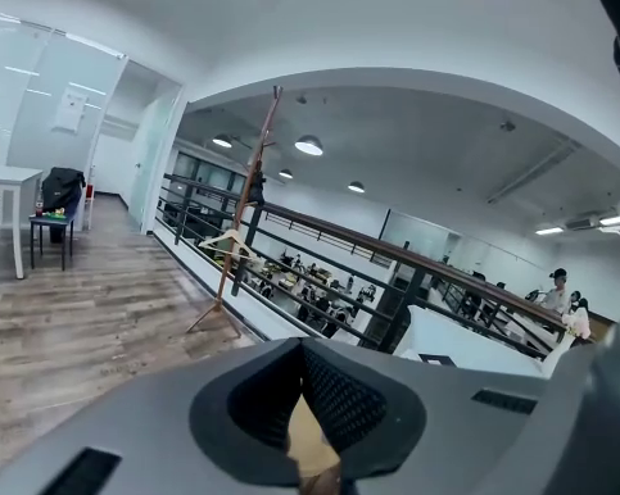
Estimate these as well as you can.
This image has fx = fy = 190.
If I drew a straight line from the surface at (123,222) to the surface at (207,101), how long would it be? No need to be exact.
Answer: Roughly 2.3 metres.
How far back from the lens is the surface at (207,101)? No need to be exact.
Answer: Roughly 2.1 metres.
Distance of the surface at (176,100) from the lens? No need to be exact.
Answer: Roughly 2.0 metres.
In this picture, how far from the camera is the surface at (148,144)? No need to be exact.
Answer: Roughly 2.4 metres.
